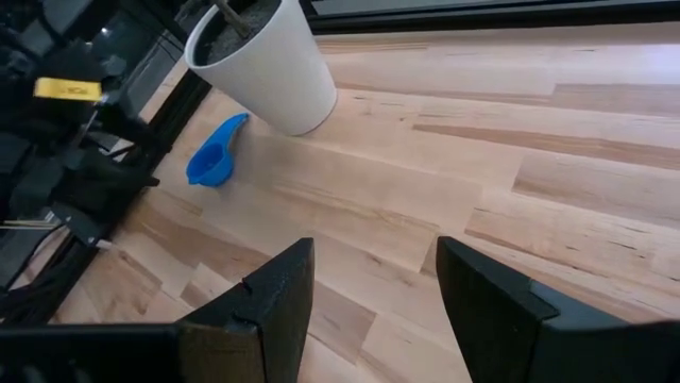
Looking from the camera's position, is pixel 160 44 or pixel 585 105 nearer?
pixel 585 105

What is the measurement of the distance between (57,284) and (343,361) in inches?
18.21

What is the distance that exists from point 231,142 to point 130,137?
0.134 meters

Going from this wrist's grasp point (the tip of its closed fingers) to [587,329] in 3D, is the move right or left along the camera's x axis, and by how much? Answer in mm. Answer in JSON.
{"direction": "right", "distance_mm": 24}

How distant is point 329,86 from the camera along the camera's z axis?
0.416 m

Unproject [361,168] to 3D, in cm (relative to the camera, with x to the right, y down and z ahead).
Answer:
(1.7, -2.6, 36.6)

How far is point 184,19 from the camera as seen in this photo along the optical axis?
11.744 feet

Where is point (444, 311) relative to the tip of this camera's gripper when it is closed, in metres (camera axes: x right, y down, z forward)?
(0.065, 0.072, 0.154)

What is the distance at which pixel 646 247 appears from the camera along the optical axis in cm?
22.6

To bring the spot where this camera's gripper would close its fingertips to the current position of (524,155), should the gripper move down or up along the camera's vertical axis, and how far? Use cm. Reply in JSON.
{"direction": "up", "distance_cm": 5.0}

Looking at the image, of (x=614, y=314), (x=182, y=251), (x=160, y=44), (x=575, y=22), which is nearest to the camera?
(x=614, y=314)

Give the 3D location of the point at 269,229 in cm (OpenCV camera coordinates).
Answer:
(-8.5, 4.0, 38.4)

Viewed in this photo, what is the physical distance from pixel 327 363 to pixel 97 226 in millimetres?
422

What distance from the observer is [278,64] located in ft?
1.111

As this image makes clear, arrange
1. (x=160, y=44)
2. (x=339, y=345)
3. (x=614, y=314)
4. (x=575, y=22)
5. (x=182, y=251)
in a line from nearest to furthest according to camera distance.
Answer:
(x=614, y=314) → (x=339, y=345) → (x=575, y=22) → (x=182, y=251) → (x=160, y=44)

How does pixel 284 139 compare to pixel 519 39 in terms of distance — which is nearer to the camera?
pixel 519 39

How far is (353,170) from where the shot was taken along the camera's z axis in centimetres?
36.9

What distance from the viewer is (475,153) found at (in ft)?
1.030

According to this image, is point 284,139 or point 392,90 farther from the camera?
point 284,139

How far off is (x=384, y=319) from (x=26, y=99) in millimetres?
357

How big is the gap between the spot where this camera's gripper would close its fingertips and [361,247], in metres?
0.215

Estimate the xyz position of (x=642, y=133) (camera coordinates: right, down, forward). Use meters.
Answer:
(0.224, -0.045, 0.259)

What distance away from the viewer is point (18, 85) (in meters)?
0.291

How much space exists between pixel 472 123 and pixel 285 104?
0.647 feet

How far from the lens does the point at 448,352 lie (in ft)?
0.815

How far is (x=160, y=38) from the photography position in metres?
3.562

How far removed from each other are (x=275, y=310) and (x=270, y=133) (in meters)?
0.421
